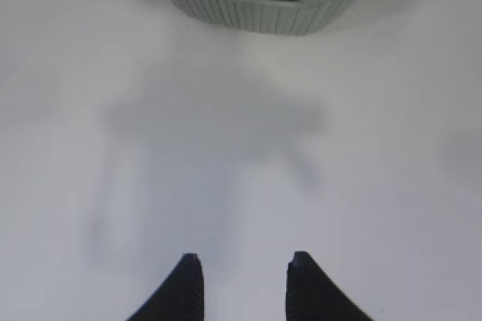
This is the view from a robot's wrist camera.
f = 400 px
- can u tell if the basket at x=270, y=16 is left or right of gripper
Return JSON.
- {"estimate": "right"}
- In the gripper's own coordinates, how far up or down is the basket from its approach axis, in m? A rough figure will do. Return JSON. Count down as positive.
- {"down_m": -0.06}
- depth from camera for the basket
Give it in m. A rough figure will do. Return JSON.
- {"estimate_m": 0.25}
